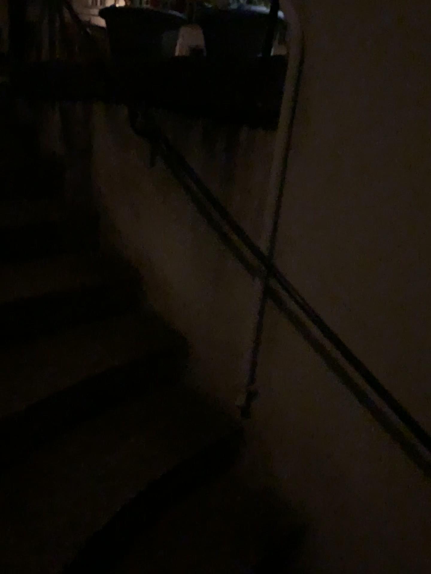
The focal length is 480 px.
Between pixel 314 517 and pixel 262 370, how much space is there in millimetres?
485

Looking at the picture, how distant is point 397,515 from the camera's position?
1.30m

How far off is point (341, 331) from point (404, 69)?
0.68 m

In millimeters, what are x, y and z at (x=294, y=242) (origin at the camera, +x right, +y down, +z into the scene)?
(232, -113, 1412)

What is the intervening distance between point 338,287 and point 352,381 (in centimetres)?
26

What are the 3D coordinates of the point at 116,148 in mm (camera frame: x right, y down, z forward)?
(-406, -551, 2004)

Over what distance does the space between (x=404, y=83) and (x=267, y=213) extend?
512 millimetres

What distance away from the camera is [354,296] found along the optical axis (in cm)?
129

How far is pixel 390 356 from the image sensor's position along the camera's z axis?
49.1 inches

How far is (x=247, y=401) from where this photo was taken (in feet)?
5.49

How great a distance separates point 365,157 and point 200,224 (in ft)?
2.20

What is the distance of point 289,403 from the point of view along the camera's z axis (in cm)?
153

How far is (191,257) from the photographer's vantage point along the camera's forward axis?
177 cm

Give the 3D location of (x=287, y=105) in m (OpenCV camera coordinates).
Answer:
(0.20, -0.49, 1.34)

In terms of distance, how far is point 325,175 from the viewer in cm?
130

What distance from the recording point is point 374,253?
1225 mm

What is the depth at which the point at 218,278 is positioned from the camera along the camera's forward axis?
1.69 meters
